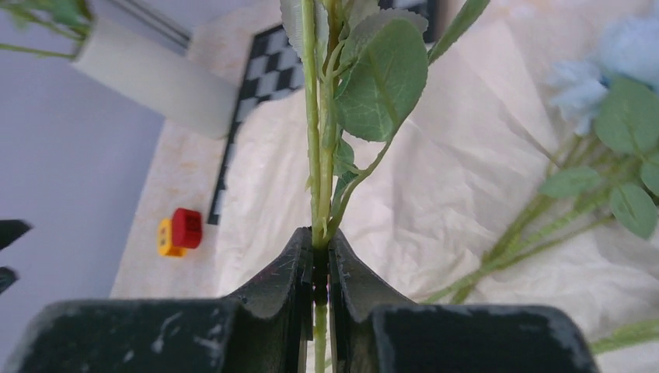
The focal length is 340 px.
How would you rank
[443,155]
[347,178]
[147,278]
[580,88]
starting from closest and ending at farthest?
[347,178] < [580,88] < [443,155] < [147,278]

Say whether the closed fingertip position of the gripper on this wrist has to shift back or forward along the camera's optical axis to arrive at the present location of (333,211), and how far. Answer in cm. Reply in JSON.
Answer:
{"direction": "back", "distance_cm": 3.2}

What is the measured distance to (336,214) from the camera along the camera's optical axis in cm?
11.7

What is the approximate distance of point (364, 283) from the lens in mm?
85

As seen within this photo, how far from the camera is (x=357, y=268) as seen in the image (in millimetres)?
97

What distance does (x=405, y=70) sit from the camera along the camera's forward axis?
97 millimetres

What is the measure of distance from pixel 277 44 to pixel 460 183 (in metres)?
0.356

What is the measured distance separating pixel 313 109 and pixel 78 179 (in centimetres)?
74.1

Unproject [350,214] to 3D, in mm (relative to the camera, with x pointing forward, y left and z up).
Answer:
(323, -20, -25)

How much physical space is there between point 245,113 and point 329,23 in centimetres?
43.2

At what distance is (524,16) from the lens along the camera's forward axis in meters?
0.305

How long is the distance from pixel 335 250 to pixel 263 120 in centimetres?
36.8

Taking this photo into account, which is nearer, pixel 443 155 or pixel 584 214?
pixel 584 214

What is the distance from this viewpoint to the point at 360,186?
0.320 metres

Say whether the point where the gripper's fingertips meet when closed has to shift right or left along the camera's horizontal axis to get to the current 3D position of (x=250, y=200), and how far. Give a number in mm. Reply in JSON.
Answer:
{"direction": "left", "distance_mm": 98}

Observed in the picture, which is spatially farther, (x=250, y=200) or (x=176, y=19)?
(x=176, y=19)

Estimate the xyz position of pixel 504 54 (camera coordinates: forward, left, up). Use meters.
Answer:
(0.293, -0.154, 0.118)

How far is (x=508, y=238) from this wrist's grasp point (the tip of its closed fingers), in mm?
171

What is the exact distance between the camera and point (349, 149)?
4.50 inches

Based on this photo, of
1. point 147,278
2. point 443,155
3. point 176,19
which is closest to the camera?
point 443,155

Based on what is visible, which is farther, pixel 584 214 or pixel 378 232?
pixel 378 232

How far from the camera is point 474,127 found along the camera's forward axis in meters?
0.295

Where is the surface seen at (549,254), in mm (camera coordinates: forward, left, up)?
(239, -158, -47)

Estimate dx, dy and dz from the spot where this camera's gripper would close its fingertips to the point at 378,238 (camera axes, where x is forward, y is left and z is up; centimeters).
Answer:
(15.6, -4.8, -2.4)

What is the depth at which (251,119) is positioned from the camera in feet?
1.535

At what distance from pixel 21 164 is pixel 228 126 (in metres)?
0.394

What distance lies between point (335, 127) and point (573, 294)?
0.756ft
